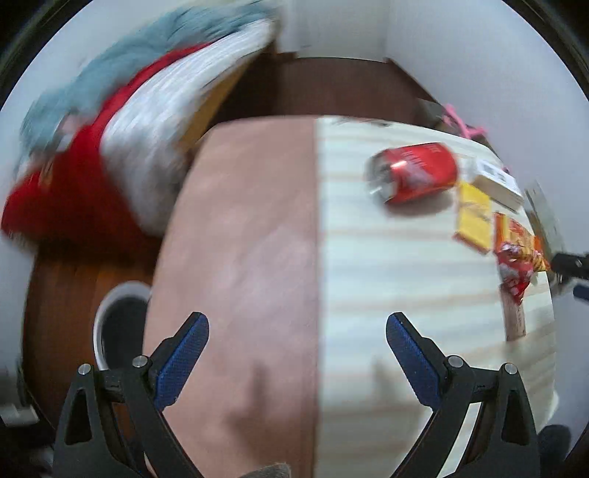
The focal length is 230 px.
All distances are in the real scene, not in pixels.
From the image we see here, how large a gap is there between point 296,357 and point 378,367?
77 mm

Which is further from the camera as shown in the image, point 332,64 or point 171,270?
point 332,64

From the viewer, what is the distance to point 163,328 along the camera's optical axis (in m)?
0.193

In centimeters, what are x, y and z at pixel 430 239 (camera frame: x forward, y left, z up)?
(21.9, -14.8, 0.9)

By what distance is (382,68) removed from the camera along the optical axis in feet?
4.712

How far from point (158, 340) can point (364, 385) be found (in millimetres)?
207

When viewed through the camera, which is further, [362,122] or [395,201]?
[362,122]

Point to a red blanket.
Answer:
(63, 191)

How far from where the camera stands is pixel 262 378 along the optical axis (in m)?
0.174

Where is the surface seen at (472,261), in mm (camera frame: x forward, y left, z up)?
(203, -203, -16)

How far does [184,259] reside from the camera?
0.742ft

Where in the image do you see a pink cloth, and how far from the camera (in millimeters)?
[239,257], 224 millimeters

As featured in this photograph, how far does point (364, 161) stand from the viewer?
0.892ft

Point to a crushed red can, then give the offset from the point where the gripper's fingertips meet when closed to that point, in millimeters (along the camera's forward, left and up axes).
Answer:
(415,172), offset (70, -123, 112)

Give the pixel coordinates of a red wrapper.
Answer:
(515,268)

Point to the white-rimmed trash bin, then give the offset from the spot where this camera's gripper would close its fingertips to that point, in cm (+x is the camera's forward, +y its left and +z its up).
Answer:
(110, 323), offset (24.8, 44.9, -14.8)

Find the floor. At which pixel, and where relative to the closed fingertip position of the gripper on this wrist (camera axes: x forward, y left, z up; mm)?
(331, 84), offset (1095, -236, 1144)

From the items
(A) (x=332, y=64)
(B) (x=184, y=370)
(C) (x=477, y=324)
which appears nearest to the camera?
(B) (x=184, y=370)

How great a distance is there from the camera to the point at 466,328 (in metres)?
0.176

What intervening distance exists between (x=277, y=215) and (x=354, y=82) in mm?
1567

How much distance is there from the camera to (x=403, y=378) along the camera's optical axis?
16.7cm

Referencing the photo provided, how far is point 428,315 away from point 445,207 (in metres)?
0.138

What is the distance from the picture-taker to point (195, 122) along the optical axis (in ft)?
1.258
